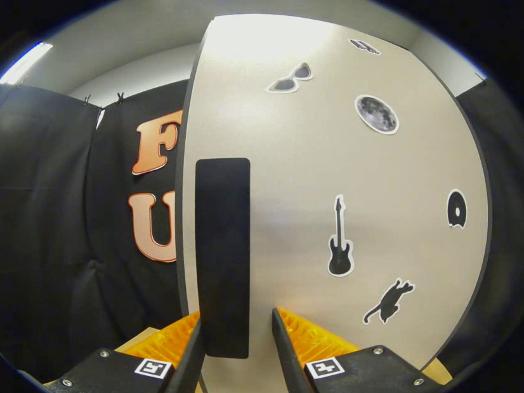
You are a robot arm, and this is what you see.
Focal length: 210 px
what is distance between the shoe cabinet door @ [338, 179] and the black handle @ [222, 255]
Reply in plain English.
~10.2 cm
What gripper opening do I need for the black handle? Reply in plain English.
3.2 cm wide.
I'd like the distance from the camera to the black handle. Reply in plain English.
Roughly 12.3 cm from the viewpoint.
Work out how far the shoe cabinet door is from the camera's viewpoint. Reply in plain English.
Around 13.8 cm.
